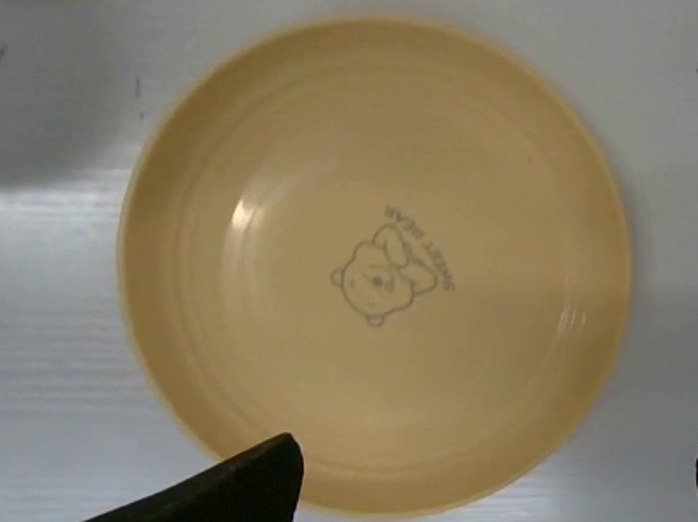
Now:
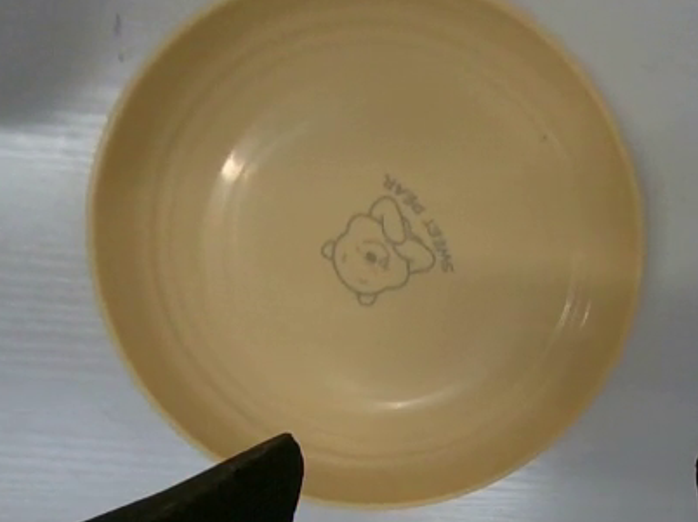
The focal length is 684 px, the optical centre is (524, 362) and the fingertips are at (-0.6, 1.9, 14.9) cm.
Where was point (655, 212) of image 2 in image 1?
[640, 226]
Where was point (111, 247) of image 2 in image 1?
[141, 285]
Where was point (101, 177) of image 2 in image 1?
[128, 223]
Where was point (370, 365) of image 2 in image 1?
[382, 382]
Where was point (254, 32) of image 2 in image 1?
[257, 84]
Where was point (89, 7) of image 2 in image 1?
[112, 76]
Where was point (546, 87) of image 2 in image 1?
[529, 116]
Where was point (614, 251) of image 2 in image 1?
[603, 264]
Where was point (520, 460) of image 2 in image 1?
[526, 466]
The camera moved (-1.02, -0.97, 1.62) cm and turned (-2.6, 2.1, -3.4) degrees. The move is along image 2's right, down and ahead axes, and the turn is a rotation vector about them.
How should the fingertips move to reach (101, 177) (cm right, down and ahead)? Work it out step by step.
In image 1: (128, 223)
Lens distortion: small
Without the rotation = (128, 223) rotated by (2.6, -2.1, 3.4) degrees = (99, 162)
Parallax in y = 162 - 177 = -15 px
Pixels from centre = 162 - 362 = -200 px
Depth = (focal length * move down - pixels from centre * move ahead) / parallax = (684 * (-0.97) - (-200) * 1.62) / (-15) = (-663.48 - (-324)) / (-15) = -339.48 / (-15) = 22.6 cm
Right of the camera: about -14.2 cm
Down from the camera: about -6.2 cm
Offset = (right, down, depth) - fingertips = (-14.2, -6.2, 22.6) - (-0.6, 1.9, 14.9) = (-13.6, -8.1, 7.7) cm
Between the fingers? no
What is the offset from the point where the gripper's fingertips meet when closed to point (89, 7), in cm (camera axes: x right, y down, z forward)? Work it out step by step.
In image 1: (112, 76)
Lens distortion: small
Without the rotation = (112, 76) rotated by (2.6, -2.1, 3.4) degrees = (87, 6)
Parallax in x = 87 - 89 = -2 px, too small to triangulate
Depth: about 22.9 cm
Right of the camera: about -14.8 cm
Down from the camera: about -12.1 cm
Offset = (right, down, depth) - fingertips = (-14.8, -12.1, 22.9) - (-0.6, 1.9, 14.9) = (-14.2, -14.0, 8.0) cm
Between the fingers? no
